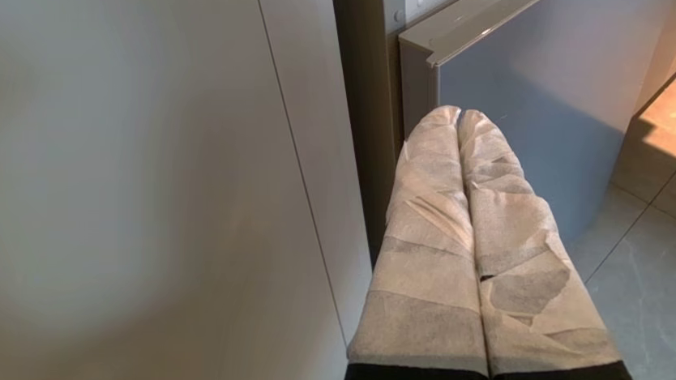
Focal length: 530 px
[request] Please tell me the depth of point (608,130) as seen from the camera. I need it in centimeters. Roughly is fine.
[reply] Around 88 centimeters.
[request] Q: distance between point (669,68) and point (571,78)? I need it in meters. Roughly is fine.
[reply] Around 0.90 meters.
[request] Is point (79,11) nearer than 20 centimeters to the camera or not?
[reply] Nope.
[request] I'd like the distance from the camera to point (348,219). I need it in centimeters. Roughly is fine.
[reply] Around 60 centimeters.
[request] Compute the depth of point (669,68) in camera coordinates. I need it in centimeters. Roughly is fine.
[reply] Around 129 centimeters.
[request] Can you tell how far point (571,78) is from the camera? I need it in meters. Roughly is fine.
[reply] Around 0.63 meters.
